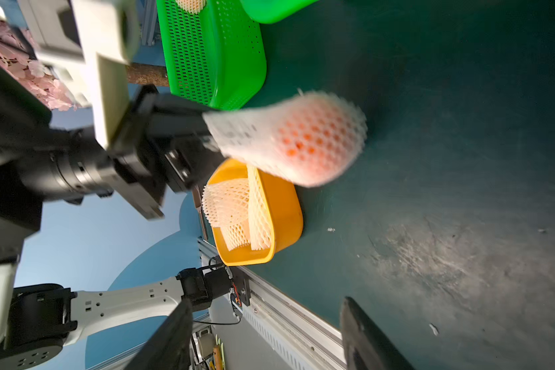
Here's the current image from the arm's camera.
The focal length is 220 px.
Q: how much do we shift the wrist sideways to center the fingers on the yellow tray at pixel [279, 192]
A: 23 millimetres right.
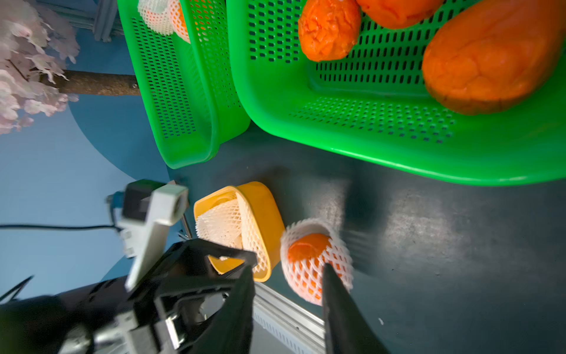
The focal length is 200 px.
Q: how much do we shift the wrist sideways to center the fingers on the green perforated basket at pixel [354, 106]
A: 68 millimetres right.
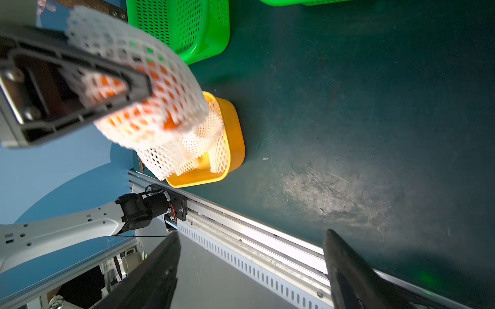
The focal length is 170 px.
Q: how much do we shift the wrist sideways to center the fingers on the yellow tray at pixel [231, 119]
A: 36 millimetres left.
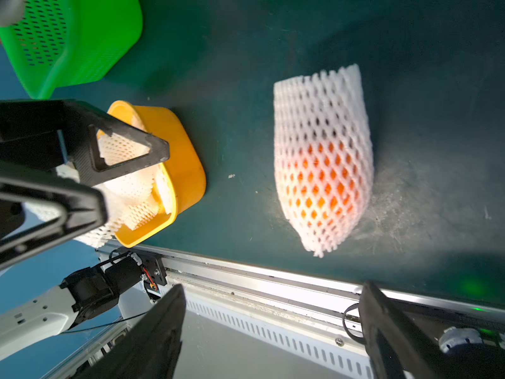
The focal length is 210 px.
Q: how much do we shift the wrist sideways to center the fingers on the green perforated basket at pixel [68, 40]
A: 216 millimetres left.
